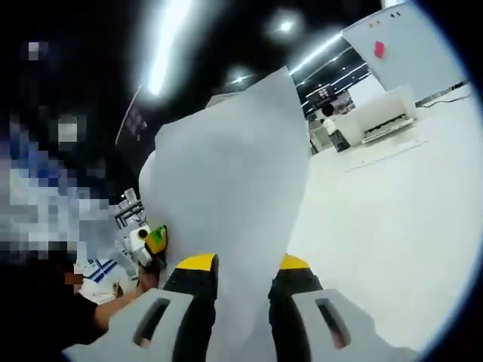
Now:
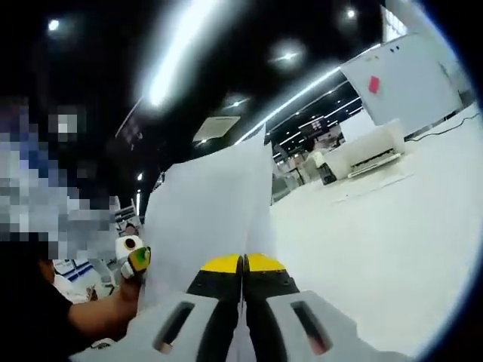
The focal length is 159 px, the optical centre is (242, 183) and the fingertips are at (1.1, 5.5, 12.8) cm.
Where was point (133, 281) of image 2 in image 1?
[150, 268]
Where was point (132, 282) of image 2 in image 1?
[150, 269]
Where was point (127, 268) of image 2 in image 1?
[144, 254]
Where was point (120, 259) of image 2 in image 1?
[136, 251]
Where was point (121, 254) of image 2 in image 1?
[137, 245]
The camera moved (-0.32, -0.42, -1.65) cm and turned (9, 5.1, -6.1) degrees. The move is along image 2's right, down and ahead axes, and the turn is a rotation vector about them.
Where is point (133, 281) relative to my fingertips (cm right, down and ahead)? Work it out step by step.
Match in image 1: (150, 268)
Lens distortion: too large to triangulate
Depth ≈ 17.9 cm
Right of the camera ≈ -18.1 cm
Down from the camera ≈ 16.4 cm
From the fingertips = (right, down, depth) − fingertips = (-18.1, 16.4, 17.9) − (1.1, 5.5, 12.8) = (-19.2, 10.9, 5.1) cm
Is that point where the fingertips would close? no
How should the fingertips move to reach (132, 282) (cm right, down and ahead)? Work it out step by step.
Match in image 1: (150, 269)
Lens distortion: too large to triangulate
Depth ≈ 17.9 cm
Right of the camera ≈ -18.3 cm
Down from the camera ≈ 16.6 cm
From the fingertips = (right, down, depth) − fingertips = (-18.3, 16.6, 17.9) − (1.1, 5.5, 12.8) = (-19.4, 11.1, 5.1) cm
Is that point where the fingertips would close? no
